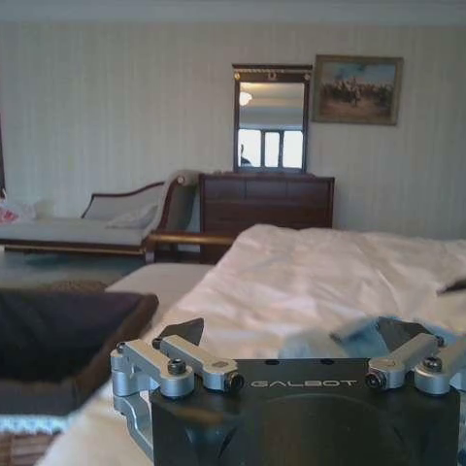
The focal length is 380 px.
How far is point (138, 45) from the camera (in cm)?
353.2
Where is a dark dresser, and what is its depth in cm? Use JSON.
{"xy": [238, 201], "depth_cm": 327.9}
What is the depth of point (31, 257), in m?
3.616
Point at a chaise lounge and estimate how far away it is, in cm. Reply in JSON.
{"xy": [93, 233], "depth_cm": 311.0}
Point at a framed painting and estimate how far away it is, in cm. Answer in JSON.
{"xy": [357, 87], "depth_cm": 352.3}
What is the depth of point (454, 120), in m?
3.547
